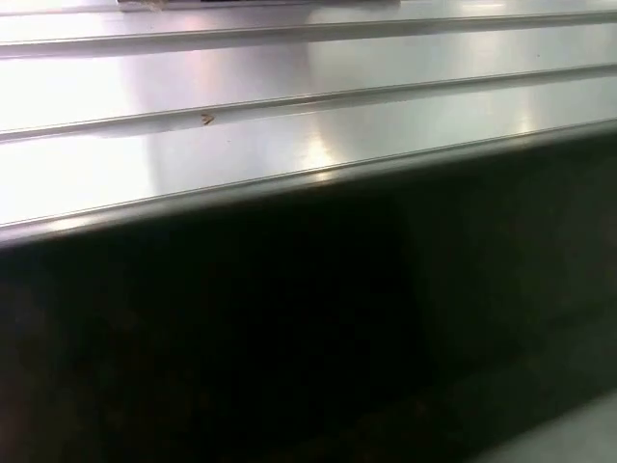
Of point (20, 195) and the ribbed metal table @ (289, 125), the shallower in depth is point (20, 195).
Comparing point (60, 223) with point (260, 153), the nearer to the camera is point (60, 223).
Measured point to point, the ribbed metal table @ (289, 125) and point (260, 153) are 23 mm apart.
